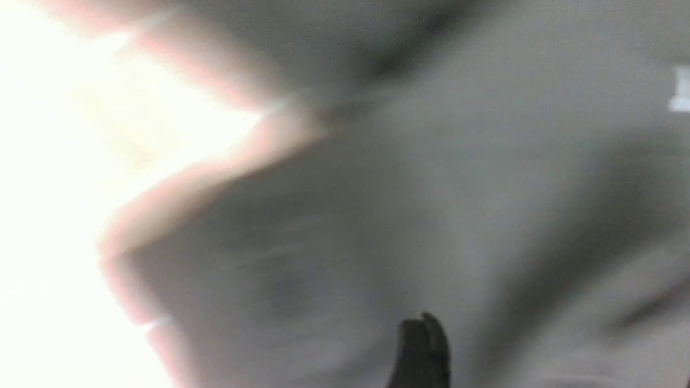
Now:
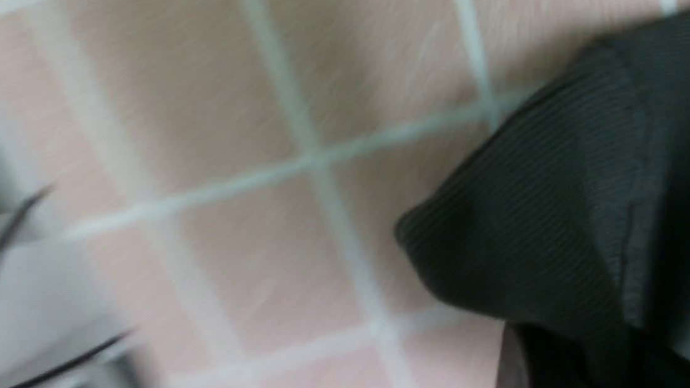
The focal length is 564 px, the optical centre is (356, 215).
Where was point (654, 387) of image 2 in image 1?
on the gripper
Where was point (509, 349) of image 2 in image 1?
on the gripper
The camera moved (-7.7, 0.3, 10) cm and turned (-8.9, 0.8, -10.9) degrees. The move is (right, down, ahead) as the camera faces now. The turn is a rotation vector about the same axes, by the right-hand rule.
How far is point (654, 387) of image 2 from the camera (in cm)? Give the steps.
Match in image 1: it moves with the camera, so can't triangulate
Estimated depth: about 8.8 cm
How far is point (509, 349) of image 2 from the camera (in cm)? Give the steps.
Match in image 1: it moves with the camera, so can't triangulate
Estimated depth: about 10.2 cm
